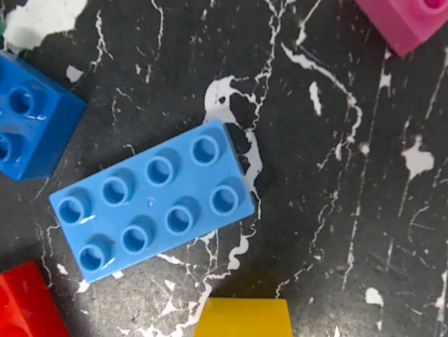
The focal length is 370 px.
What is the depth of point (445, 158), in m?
0.137
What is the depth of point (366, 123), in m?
0.137
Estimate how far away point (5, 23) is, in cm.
13.8
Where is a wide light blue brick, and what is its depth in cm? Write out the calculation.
Location: (174, 192)
Edge pixels: (66, 239), (238, 164)
Apparent size = sqrt((238 - 66)^2 + (239 - 164)^2) = 188 px
True size: about 6.4 cm
Distance = focal length * true size / apparent size = 370 * 6.4 / 188 = 12.6 cm
